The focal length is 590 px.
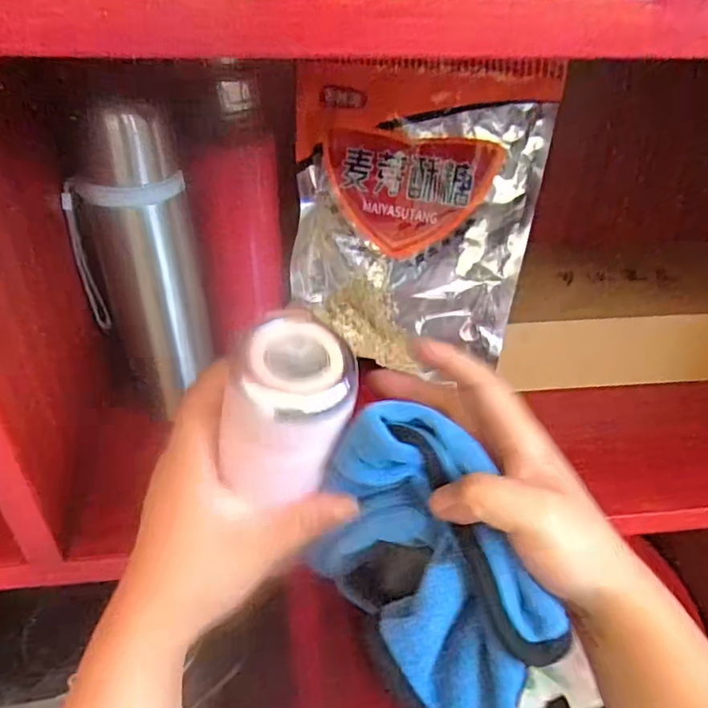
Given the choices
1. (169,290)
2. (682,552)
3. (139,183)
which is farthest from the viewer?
(682,552)

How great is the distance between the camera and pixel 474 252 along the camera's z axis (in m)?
0.45

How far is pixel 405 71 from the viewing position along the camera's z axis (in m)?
0.44

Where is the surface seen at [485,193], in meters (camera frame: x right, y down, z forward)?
(0.099, -0.121, 0.442)

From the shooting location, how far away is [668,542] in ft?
2.27

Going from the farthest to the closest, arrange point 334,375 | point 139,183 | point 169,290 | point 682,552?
1. point 682,552
2. point 169,290
3. point 139,183
4. point 334,375

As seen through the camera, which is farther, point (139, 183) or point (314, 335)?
point (139, 183)

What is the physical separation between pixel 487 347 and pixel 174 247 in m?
0.25

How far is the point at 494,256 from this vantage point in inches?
17.52

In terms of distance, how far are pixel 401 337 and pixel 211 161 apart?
0.21 m

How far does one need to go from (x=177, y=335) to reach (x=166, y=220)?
3.51 inches

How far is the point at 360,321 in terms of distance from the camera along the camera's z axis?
513 mm

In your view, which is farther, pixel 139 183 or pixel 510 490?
pixel 139 183

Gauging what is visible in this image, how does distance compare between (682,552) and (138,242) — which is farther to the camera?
(682,552)

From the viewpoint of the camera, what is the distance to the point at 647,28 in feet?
0.73

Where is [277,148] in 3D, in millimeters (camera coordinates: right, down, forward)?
(-61, -163, 466)

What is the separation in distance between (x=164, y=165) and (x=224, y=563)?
0.25 m

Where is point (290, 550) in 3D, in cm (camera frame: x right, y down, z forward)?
(-3.1, 9.5, 28.3)

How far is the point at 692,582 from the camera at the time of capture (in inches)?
26.48

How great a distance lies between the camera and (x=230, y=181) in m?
0.46

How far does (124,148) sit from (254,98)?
0.12 meters

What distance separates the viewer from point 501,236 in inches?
17.39

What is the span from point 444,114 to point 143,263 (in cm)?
24.7
